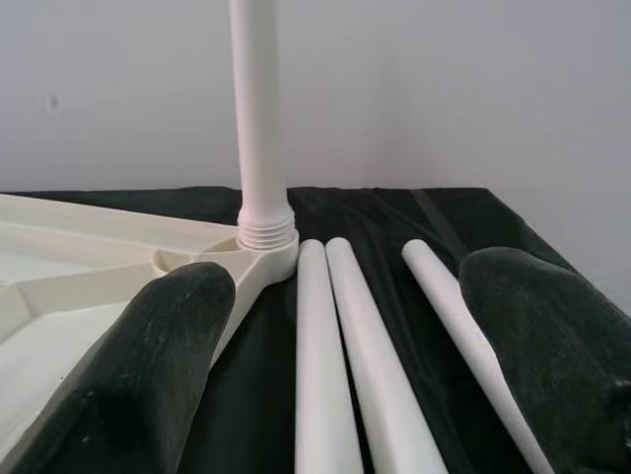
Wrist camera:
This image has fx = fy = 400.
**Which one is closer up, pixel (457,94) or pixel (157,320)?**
pixel (157,320)

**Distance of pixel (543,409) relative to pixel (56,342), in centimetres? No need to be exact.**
28

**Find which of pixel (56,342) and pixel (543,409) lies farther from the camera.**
pixel (56,342)

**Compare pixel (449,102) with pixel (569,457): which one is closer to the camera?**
pixel (569,457)

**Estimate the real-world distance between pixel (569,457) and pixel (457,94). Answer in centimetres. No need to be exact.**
45

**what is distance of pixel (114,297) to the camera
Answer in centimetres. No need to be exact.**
30

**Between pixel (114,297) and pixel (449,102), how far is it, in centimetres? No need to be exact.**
40

